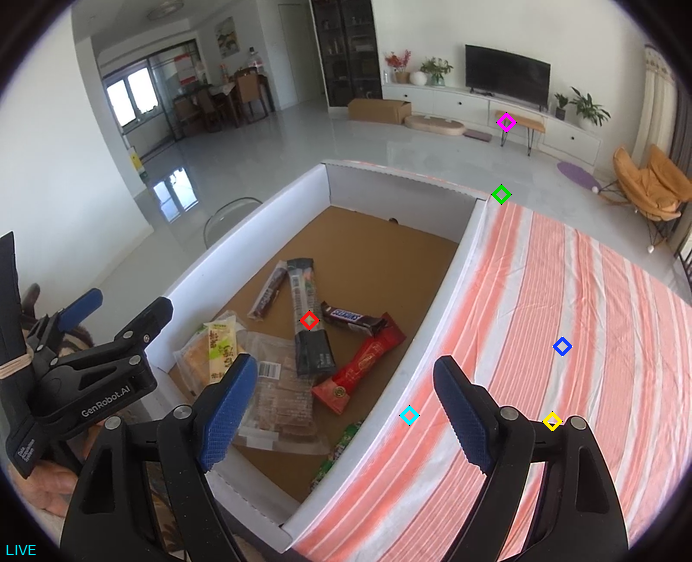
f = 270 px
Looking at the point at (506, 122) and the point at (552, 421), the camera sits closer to the point at (552, 421).
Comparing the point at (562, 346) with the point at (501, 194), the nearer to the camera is the point at (562, 346).
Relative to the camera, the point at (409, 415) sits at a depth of 261 mm.
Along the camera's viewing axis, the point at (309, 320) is 314 mm out.
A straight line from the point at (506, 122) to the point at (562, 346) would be 2527 mm long.
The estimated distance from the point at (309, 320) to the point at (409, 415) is 159 mm.
